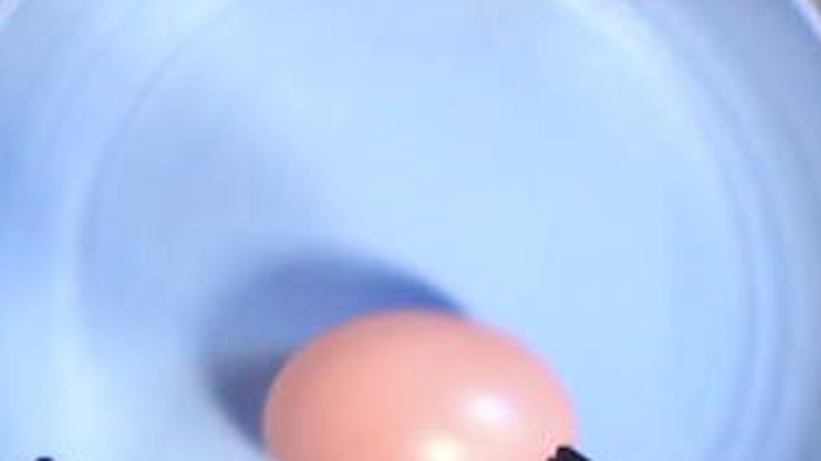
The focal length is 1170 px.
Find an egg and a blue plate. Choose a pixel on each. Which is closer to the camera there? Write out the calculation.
Egg: pixel (413, 423), depth ≈ 21.5 cm
Blue plate: pixel (322, 73), depth ≈ 27.3 cm
Compare the depths: 21.5 < 27.3
Closer: egg
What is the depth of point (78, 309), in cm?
25.3
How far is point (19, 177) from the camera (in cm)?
24.5
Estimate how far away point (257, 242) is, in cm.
26.3
